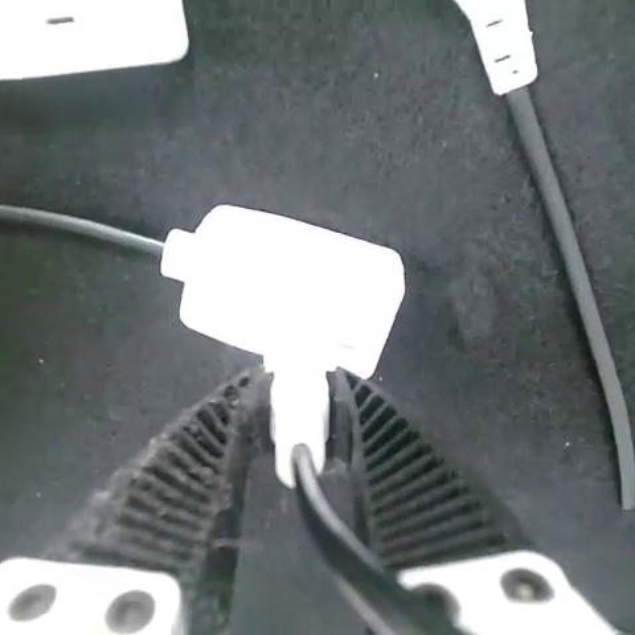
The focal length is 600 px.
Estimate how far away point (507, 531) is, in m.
0.085
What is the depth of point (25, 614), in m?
0.074
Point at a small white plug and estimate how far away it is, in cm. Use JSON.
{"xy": [302, 421], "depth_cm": 11.8}
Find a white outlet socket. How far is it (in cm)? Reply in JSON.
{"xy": [289, 293], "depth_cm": 13.1}
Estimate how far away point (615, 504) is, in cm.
18.0
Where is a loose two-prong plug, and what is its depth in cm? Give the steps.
Pixel: (499, 40)
Edges: (477, 48), (528, 26)
Size in the image = sqrt((528 - 477)**2 + (48 - 26)**2) = 56 px
Physical size ~ 1.1 cm
Distance = focal length * physical size / size in the image = 600 * 1.1 / 56 = 11.8 cm
